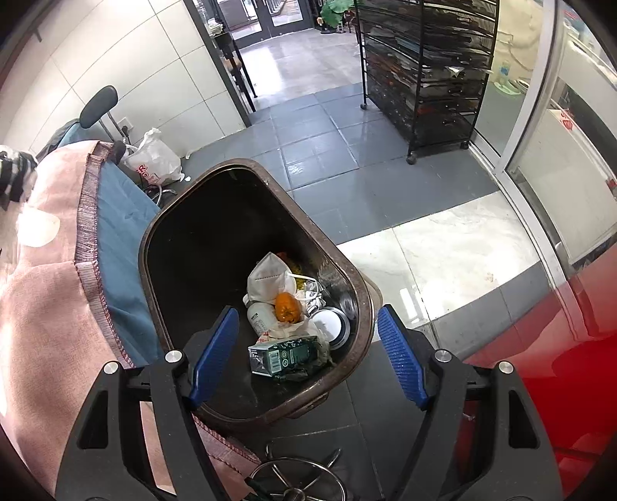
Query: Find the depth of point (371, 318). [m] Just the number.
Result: 0.178
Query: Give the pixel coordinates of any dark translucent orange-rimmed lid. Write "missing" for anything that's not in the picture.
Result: missing
